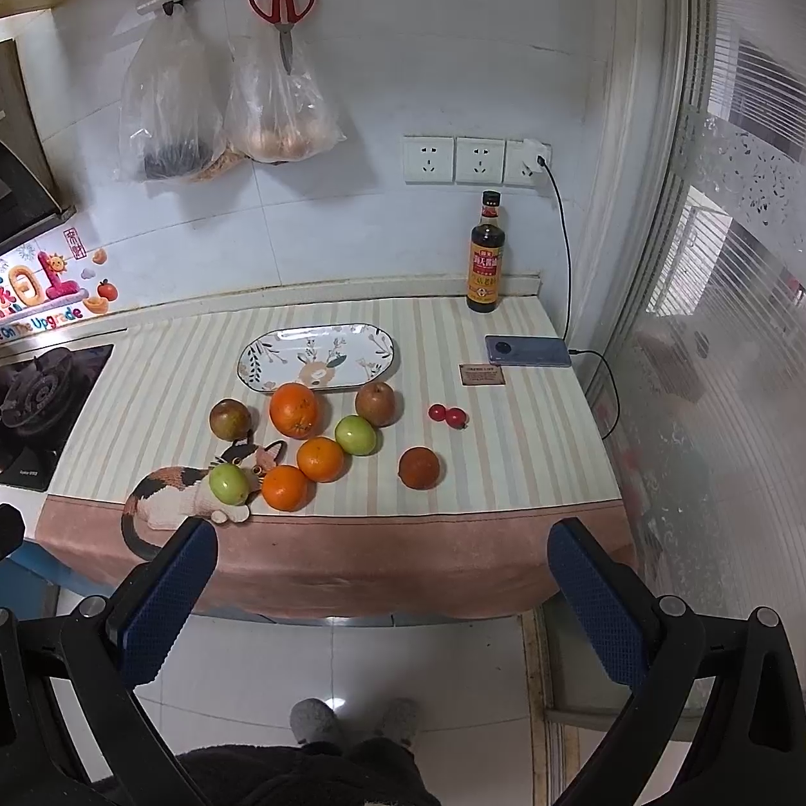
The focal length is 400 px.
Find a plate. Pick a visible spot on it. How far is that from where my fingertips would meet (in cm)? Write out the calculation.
Where the fingertips would meet: at (385, 517), depth ≈ 12.9 cm
Plate: at (337, 356), depth ≈ 70.2 cm
Forward = object depth - fingertip depth = 70.2 - 12.9 = 57.3 cm
Right of the fingertips ≈ -8.1 cm
Down from the fingertips ≈ -12.5 cm
Straight-line distance = sqrt(forward^2 + right^2 + down^2) = sqrt(57.3^2 + (-8.1)^2 + (-12.5)^2) = 59.2 cm
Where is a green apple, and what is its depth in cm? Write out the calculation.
Position in the image: (358, 438)
Edge pixels: (341, 419), (370, 452)
Span in the image = sqrt((370 - 341)^2 + (452 - 419)^2) = 44 px
Real span ≈ 6.2 cm
Depth = focal length * real span / span in the image = 400 * 6.2 / 44 = 56.4 cm
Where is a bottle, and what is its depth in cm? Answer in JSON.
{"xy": [487, 237], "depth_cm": 64.8}
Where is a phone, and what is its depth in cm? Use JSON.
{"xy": [530, 351], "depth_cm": 68.8}
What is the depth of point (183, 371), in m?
0.718
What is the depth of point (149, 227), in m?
0.655
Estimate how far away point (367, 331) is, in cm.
71.8
